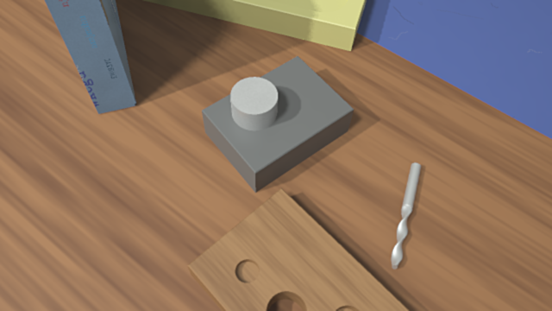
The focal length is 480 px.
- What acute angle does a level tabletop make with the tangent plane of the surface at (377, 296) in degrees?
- Approx. 0 degrees
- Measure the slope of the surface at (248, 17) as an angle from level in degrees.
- Approx. 90 degrees
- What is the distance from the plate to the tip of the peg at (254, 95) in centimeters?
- Approx. 1.4 cm
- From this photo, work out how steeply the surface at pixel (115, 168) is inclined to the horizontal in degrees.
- Approx. 0 degrees
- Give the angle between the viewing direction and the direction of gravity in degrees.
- Approx. 32 degrees
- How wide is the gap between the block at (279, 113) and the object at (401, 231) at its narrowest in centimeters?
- Approx. 3.8 cm
